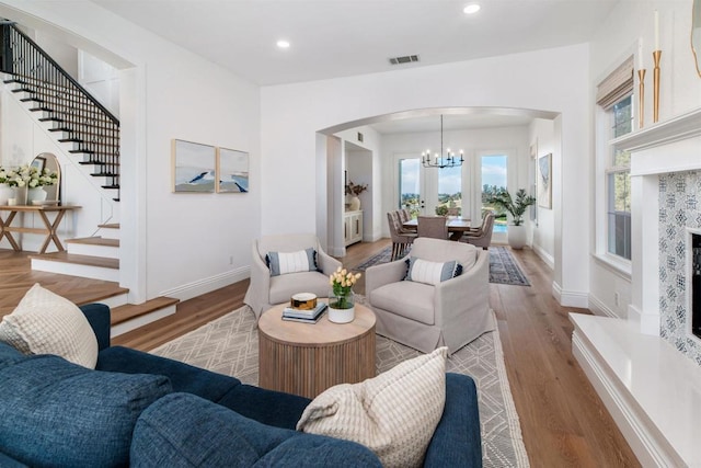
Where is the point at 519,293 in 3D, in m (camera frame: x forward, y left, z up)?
(4.59, -2.18, -0.76)

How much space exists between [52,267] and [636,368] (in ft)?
19.6

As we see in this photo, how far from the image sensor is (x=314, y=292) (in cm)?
340

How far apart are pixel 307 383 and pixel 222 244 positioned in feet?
11.0

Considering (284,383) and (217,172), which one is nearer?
(284,383)

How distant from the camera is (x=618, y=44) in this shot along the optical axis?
3188mm

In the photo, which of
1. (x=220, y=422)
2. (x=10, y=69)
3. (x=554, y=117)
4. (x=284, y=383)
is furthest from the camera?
(x=10, y=69)

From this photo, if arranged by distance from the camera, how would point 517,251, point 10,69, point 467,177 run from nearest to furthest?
point 10,69 → point 517,251 → point 467,177

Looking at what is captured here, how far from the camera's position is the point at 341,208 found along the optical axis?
7.57m

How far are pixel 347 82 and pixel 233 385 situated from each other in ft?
14.9

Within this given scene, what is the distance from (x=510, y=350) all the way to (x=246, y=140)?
4.41 m

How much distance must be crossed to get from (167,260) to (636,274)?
4401mm

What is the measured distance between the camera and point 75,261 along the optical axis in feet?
14.3

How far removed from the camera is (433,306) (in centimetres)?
277

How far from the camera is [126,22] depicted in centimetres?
355

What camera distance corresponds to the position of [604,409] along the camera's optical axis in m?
2.12

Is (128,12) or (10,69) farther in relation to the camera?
(10,69)

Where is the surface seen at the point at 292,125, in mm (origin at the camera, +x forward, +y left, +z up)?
(5449, 880, 1660)

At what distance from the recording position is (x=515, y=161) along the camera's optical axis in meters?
8.98

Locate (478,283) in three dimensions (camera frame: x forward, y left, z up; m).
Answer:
(3.10, -1.11, -0.43)

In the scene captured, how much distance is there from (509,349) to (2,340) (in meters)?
3.12

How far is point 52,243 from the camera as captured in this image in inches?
233

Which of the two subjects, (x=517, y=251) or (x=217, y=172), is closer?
(x=217, y=172)
